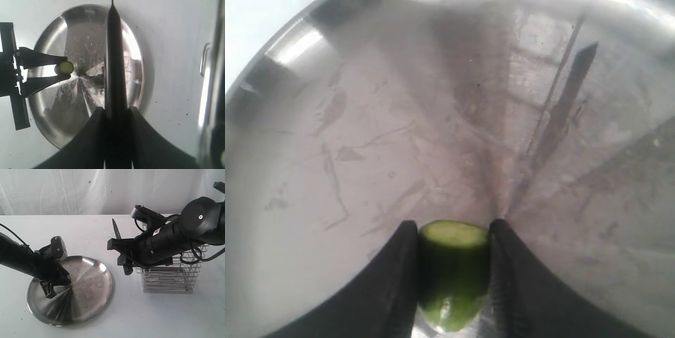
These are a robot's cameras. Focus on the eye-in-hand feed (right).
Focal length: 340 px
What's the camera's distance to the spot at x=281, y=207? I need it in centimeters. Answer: Approximately 16.9 centimeters.
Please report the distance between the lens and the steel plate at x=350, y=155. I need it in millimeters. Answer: Approximately 171 millimeters.
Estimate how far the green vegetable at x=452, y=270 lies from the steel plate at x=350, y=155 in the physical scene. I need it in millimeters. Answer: Approximately 86 millimeters.
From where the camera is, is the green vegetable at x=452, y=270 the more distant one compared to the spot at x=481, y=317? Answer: No.
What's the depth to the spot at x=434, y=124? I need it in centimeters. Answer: Approximately 16.8 centimeters.
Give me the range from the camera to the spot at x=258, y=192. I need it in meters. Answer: Approximately 0.170 meters.
